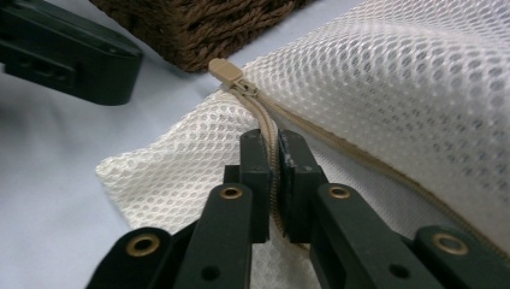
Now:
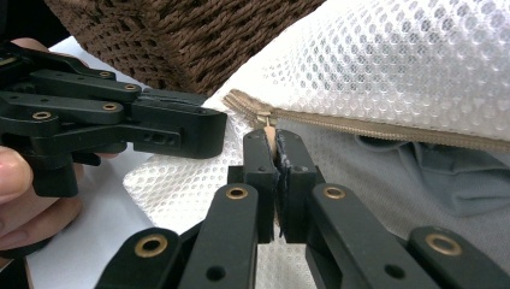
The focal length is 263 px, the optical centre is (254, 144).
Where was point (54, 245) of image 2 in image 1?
out of view
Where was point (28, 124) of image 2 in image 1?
out of view
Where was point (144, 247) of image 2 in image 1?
on the gripper
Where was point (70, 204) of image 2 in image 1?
out of view
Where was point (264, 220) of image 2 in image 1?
on the gripper
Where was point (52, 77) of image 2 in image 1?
out of view
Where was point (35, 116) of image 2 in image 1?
out of view
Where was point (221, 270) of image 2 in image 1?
on the gripper
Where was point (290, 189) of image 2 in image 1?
on the gripper
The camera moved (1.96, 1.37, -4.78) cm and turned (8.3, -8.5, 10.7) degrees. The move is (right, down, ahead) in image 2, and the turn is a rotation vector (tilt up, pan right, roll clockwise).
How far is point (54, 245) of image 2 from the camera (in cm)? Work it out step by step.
Same point in image 1: out of view, so can't triangulate
Depth by eye ≈ 16.1 cm
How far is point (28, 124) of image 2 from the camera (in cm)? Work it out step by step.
Same point in image 1: out of view, so can't triangulate
Depth by eye ≈ 9.0 cm
